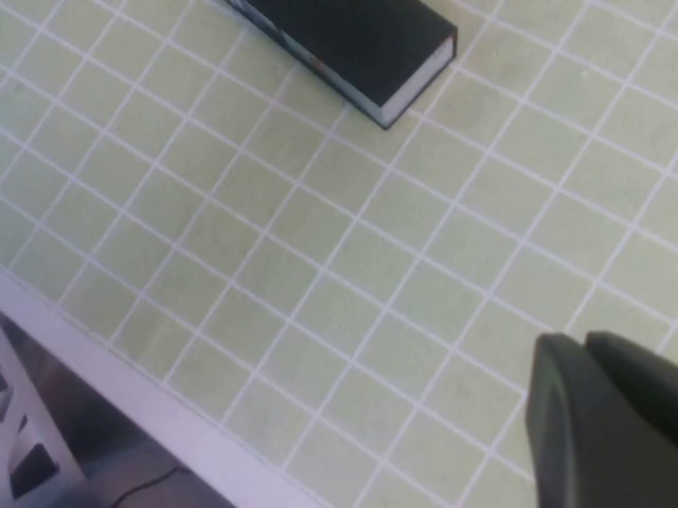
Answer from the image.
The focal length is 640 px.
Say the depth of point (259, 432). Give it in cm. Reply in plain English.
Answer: The distance from the camera to point (259, 432) is 40.8 cm.
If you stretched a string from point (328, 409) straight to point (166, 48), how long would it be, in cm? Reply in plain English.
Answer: The distance separating point (328, 409) and point (166, 48) is roughly 28.0 cm.
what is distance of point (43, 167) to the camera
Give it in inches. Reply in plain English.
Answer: The depth of point (43, 167) is 18.5 in.
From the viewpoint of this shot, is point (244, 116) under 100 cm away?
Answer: yes
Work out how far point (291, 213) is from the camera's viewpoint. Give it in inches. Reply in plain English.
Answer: In camera coordinates, point (291, 213) has a depth of 16.8 in.
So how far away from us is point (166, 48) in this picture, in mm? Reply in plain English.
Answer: Seen from the camera, point (166, 48) lies at a depth of 465 mm.
